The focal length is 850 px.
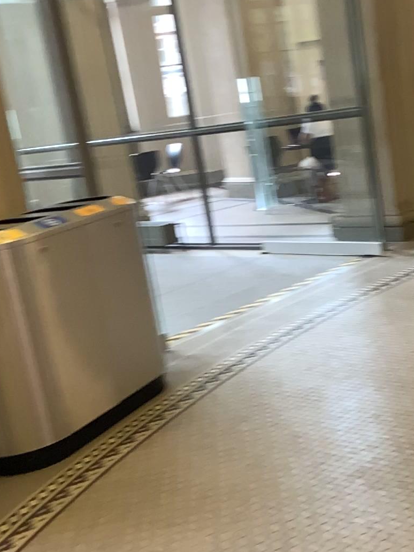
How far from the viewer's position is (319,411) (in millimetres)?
3748

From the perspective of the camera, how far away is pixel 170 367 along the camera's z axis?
15.5 ft

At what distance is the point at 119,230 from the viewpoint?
4119 millimetres

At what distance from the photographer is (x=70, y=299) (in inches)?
154

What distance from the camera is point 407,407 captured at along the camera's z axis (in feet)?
11.8

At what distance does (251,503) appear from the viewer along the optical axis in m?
3.02

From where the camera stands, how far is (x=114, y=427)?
398 centimetres

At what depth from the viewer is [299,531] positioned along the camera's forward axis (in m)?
2.76

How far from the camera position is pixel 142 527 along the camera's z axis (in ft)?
9.84
